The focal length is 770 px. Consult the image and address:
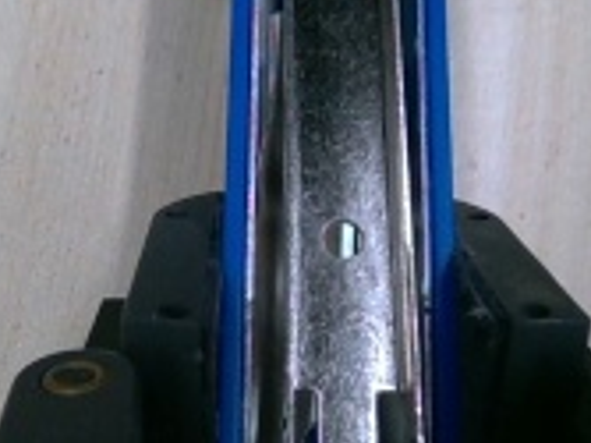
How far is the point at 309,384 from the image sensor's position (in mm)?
77

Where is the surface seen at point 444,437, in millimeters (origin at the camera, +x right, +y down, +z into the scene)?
(15, 21, 76)

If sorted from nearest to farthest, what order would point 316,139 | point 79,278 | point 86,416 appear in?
point 86,416, point 316,139, point 79,278

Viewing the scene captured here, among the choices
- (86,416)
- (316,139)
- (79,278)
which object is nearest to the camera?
(86,416)

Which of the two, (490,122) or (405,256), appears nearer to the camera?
(405,256)

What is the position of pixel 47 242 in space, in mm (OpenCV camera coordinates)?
(-38, 3, 116)

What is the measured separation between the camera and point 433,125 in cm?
8.3

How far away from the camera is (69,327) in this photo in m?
0.114

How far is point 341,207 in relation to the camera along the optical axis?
0.270 feet

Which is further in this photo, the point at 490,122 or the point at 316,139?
the point at 490,122

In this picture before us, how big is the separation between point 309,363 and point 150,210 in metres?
0.051

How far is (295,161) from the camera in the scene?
0.273 ft

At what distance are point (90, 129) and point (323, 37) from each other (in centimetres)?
4.9

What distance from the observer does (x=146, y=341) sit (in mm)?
69

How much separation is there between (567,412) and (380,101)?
38 millimetres

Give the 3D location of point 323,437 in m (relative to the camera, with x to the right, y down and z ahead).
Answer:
(0.003, 0.021, 0.075)

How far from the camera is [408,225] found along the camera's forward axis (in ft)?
0.269

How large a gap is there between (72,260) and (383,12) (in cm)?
6.0

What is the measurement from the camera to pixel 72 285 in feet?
0.378

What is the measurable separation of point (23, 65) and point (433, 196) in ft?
0.237

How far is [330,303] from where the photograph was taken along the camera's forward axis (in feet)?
0.260

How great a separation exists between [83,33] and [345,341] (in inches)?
2.84
